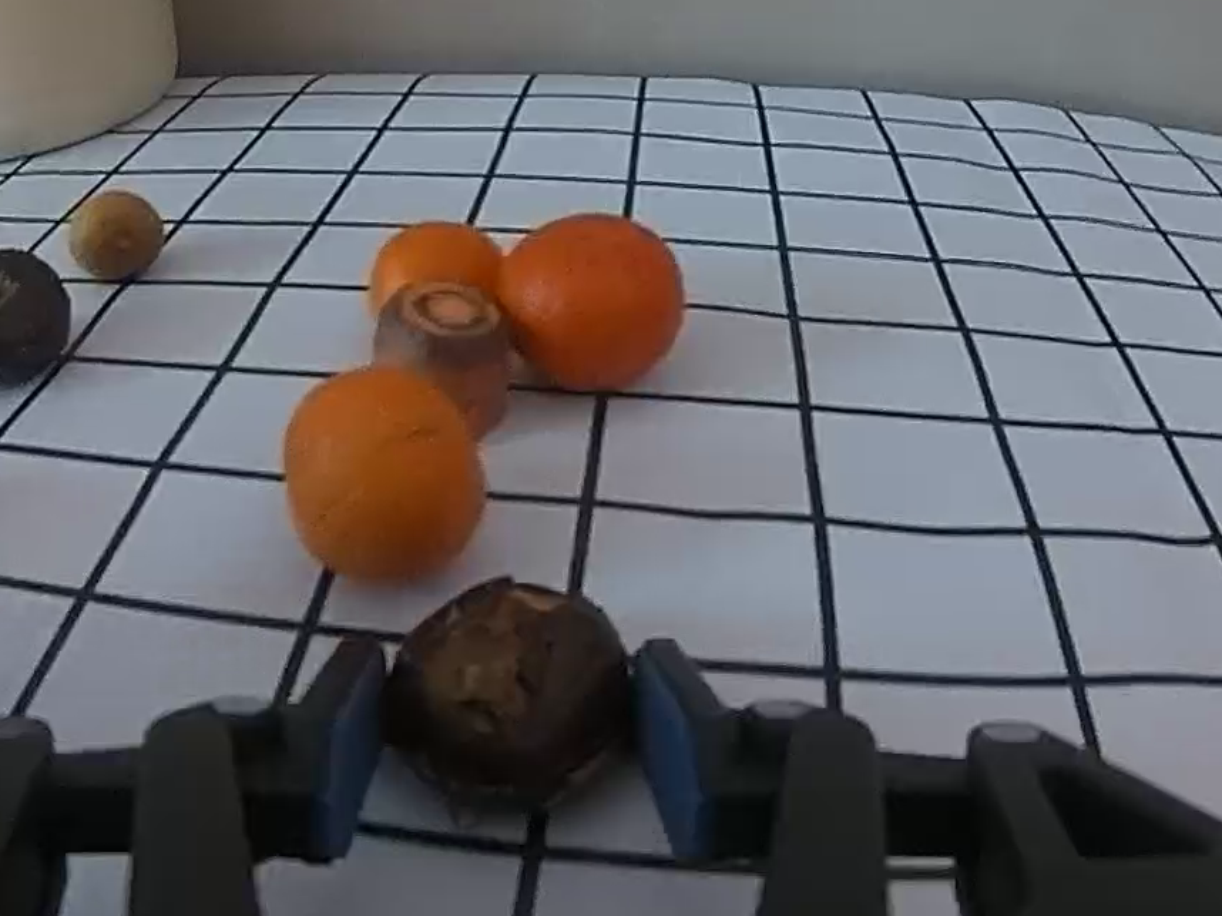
Question: What would you say the width of the rough brown fruit is in centimetres? Roughly is fine. Answer in JSON.
Answer: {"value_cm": 3}

Question: Distance between the checked bench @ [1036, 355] and the rough brown fruit @ [507, 698] please
I need it in centimetres. Roughly is fine. Answer in JSON.
Answer: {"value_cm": 20}

Question: Which is nearer in depth, the rough brown fruit or the checked bench? Answer in JSON.
Answer: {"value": "rough brown fruit"}

